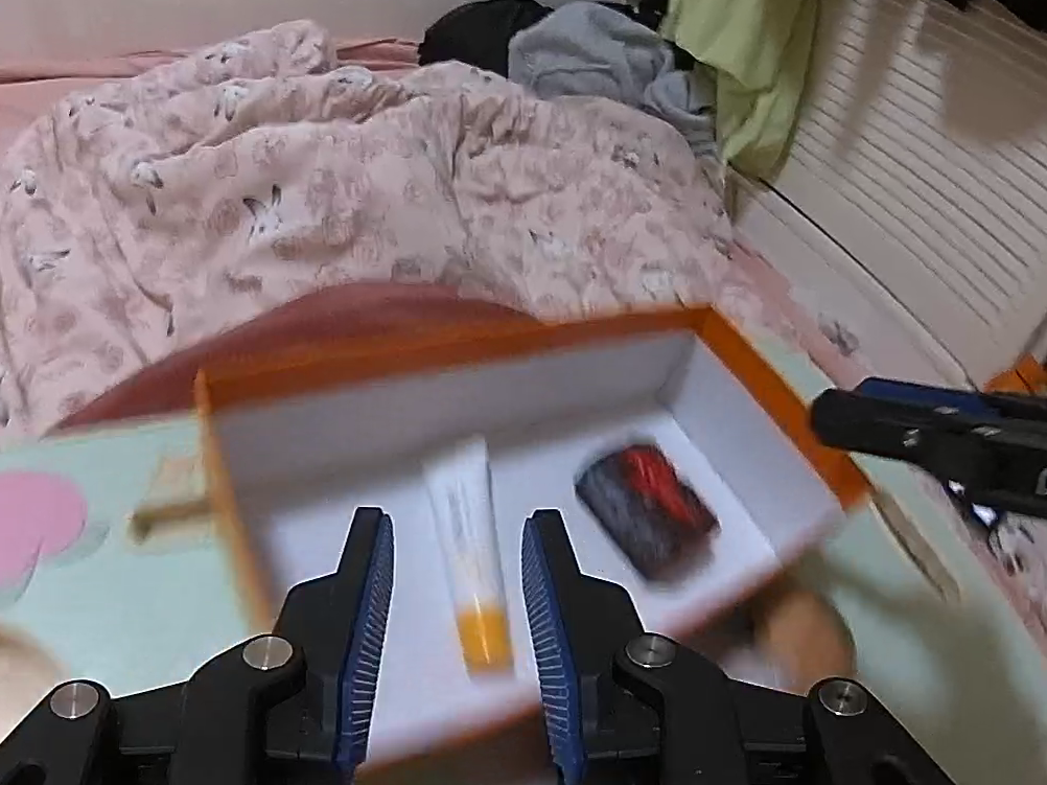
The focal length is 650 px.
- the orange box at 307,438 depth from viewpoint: 234 millimeters
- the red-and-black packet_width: 38 millimeters
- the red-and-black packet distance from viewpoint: 246 millimeters
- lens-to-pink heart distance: 203 millimeters
